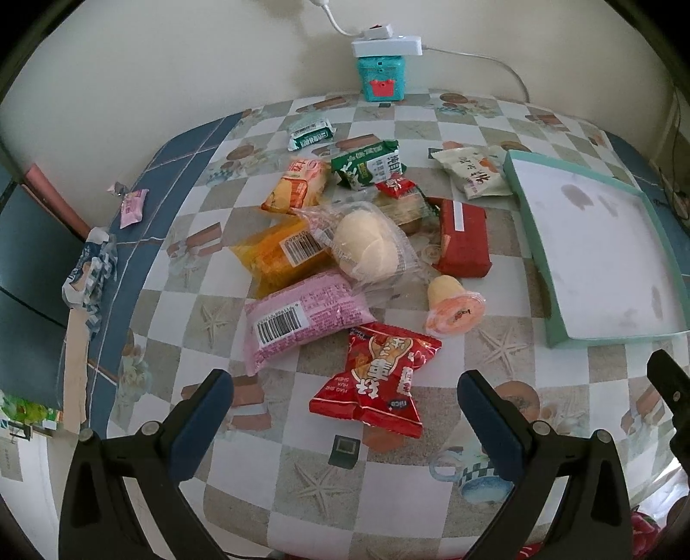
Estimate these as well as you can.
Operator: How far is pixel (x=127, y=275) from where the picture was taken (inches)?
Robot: 12.1 inches.
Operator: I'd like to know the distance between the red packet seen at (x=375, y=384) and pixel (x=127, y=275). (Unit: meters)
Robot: 0.394 meters.
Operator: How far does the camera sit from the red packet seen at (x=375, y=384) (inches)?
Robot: 6.2 inches.
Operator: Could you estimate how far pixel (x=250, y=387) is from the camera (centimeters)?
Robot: 20.9 centimeters.
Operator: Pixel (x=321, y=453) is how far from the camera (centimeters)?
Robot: 17.5 centimeters.
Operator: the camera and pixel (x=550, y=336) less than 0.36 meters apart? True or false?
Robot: True.
